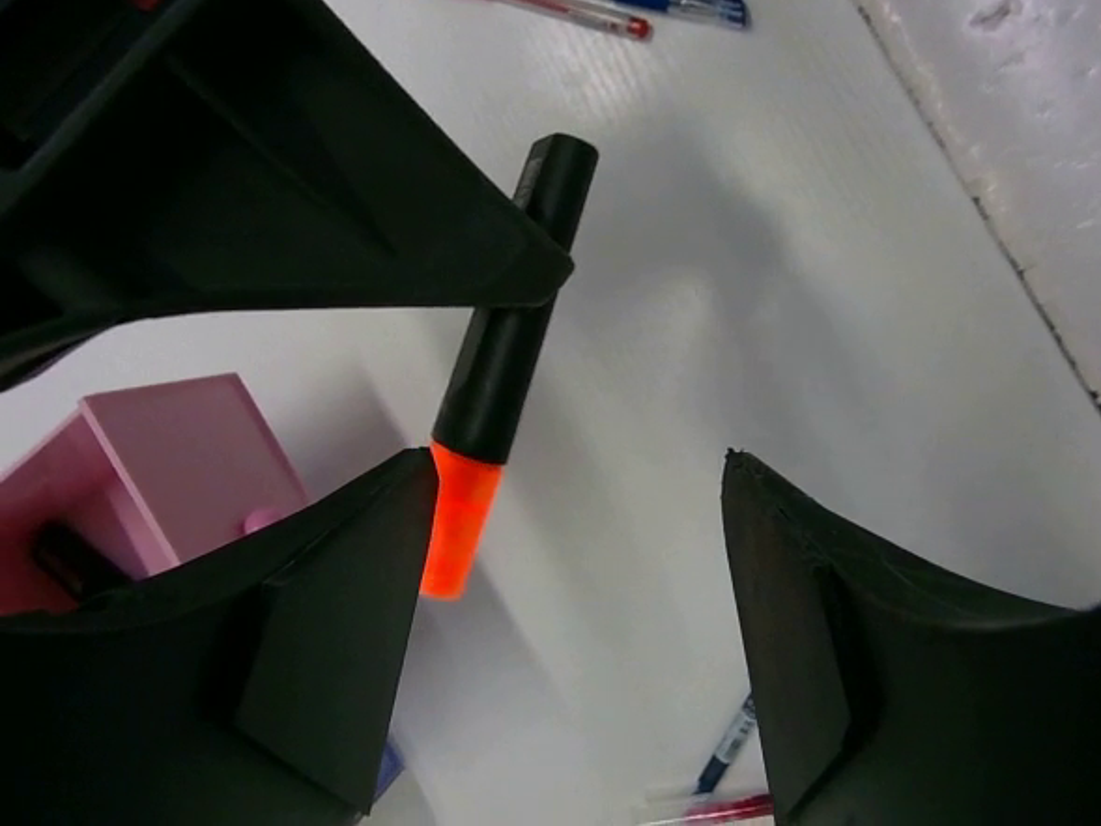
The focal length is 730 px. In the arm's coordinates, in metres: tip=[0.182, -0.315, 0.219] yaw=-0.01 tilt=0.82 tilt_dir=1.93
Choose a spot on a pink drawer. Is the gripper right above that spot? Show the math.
Pink drawer: pixel (171, 471)
Going straight down, the gripper lands at: (754, 365)
Offset right in the picture ≈ -0.201 m
Offset up in the picture ≈ -0.033 m
Picture right, in the arm's axes = (cos(yaw), sin(yaw)) = (cos(-0.01), sin(-0.01)) = (1.000, -0.010)
Picture up, in the arm's axes = (-sin(yaw), cos(yaw)) = (0.010, 1.000)
Move = offset right × picture right + offset up × picture up = -0.201 × (1.000, -0.010) + (-0.033) × (0.010, 1.000) = (-0.201, -0.031) m
New position = tip + move = (0.182, -0.315) + (-0.201, -0.031) = (-0.019, -0.346) m
Length of the move = √((-0.201)² + (-0.031)²) = 0.203 m
Lined up (within 0.02 m)? 0.203 ≥ 0.02, so no
